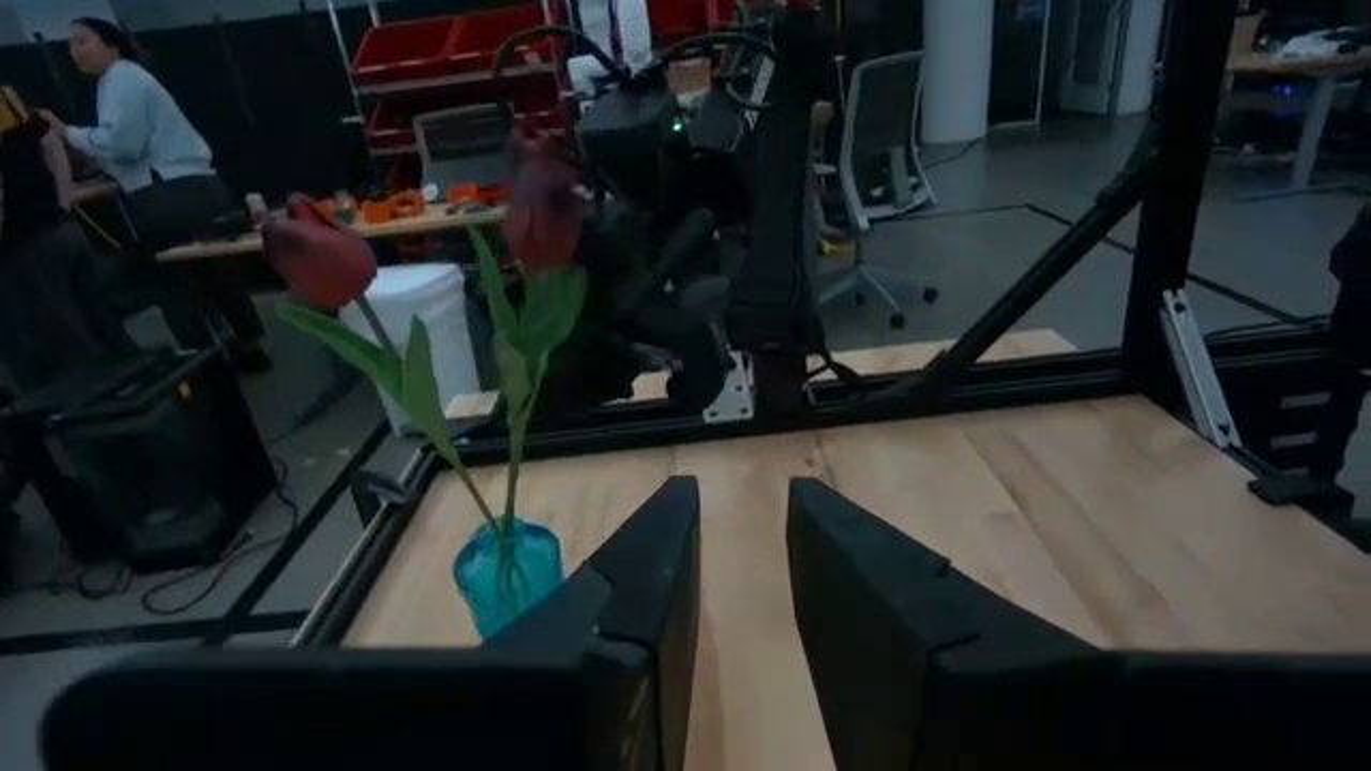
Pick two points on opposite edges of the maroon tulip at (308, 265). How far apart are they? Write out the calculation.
True size ≈ 3.1 cm
Edges: (289, 285), (345, 229)
Size in the image = sqrt((345 - 289)^2 + (285 - 229)^2) = 79 px
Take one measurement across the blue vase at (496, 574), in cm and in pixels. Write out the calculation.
True size ≈ 6.6 cm
Edges: (465, 597), (552, 534)
Size in the image = sqrt((552 - 465)^2 + (597 - 534)^2) = 107 px
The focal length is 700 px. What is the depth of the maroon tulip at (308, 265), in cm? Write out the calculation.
Depth = focal length * true size / size in the image = 700 * 3.1 / 79 = 27.5 cm
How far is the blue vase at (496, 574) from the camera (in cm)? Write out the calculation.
Depth = focal length * true size / size in the image = 700 * 6.6 / 107 = 43.2 cm
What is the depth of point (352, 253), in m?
0.28
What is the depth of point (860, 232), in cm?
299.5
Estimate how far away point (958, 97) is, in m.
5.17
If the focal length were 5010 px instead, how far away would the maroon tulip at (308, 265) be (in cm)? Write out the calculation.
Depth = focal length * true size / size in the image = 5010 * 3.1 / 79 = 196.6 cm
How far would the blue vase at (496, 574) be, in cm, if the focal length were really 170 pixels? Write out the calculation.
Depth = focal length * true size / size in the image = 170 * 6.6 / 107 = 10.5 cm
